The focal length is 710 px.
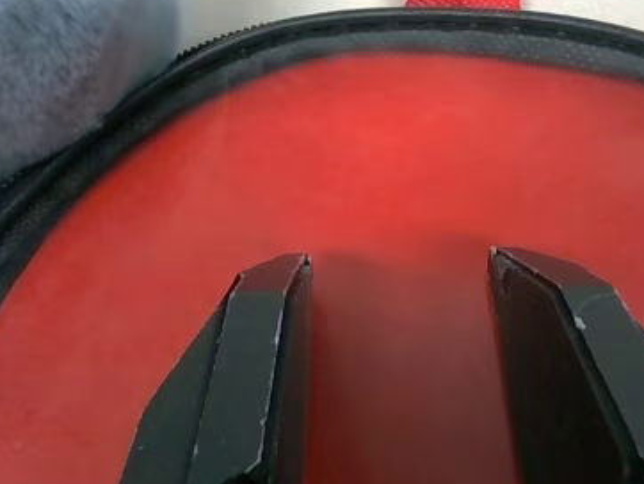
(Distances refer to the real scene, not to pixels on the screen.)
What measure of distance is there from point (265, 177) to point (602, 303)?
0.059 meters

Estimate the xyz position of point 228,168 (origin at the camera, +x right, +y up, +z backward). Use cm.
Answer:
(-1.6, 1.2, -11.8)

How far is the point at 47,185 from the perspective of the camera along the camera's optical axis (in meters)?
0.117

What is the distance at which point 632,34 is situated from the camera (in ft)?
0.399

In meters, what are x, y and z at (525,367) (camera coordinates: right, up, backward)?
(0.025, -0.015, -0.087)

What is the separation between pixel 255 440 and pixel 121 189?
0.066 m

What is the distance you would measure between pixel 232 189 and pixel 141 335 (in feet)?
0.091

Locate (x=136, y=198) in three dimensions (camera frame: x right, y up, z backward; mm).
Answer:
(-31, 7, -116)

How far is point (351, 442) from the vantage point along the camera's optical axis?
0.095 meters

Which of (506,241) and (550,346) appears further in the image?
(506,241)

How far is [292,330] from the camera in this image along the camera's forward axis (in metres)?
0.078

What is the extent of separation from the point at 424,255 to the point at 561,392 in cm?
3.8

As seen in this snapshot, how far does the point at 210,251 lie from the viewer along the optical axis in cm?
11.2

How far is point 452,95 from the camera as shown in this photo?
4.81 inches

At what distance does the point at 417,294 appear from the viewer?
0.347 ft

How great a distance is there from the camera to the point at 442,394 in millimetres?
97

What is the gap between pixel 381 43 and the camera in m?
0.128

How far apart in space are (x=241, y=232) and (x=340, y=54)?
0.130ft

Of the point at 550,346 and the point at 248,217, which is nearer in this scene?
the point at 550,346

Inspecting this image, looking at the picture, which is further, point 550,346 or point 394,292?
point 394,292

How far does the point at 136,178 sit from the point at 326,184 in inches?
1.27
